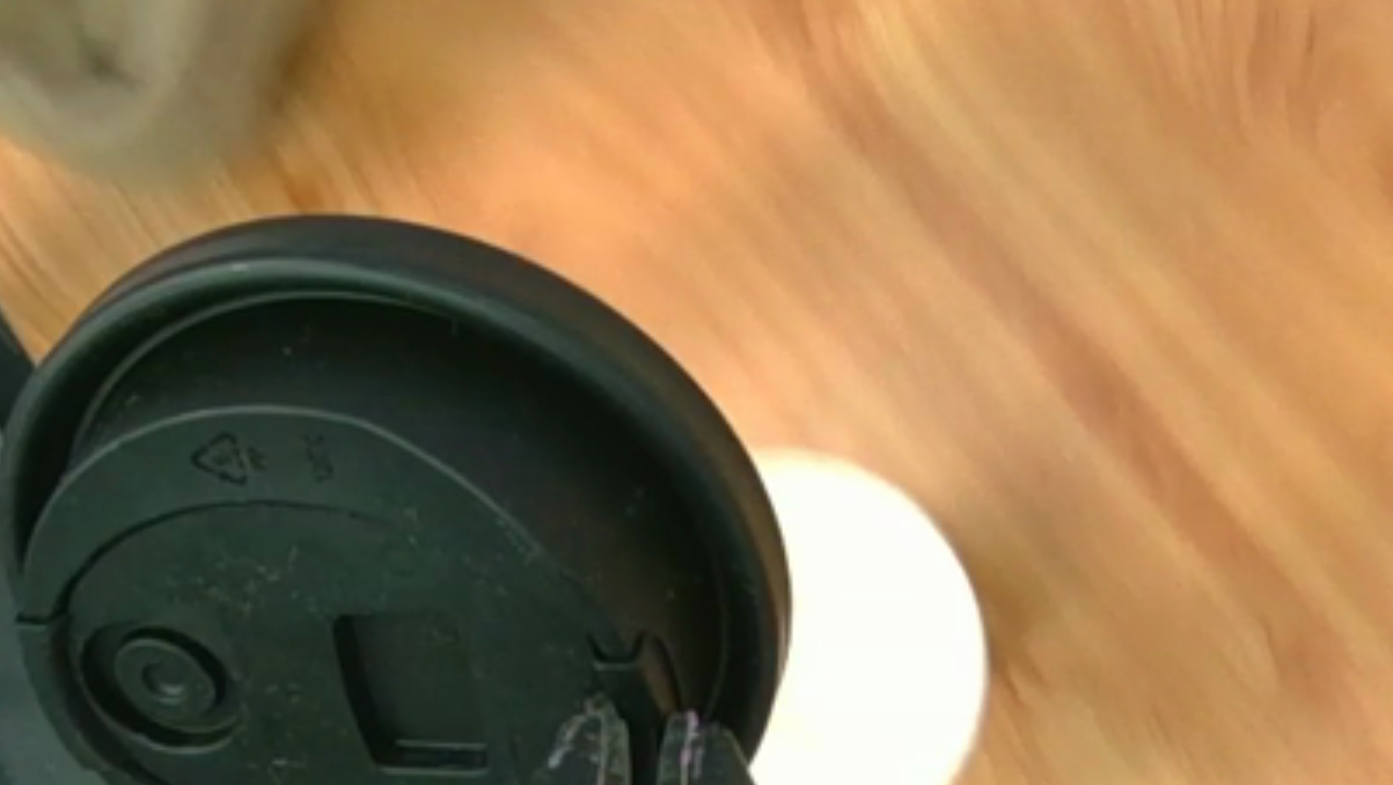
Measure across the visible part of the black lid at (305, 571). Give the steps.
Physical size ≈ 7.7 cm
Edges: (42, 698), (694, 385)
Size in the image = √((694 - 42)² + (698 - 385)²) = 723 px
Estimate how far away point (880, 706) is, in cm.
33.1
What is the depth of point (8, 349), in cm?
53.0
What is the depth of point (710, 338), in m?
0.440
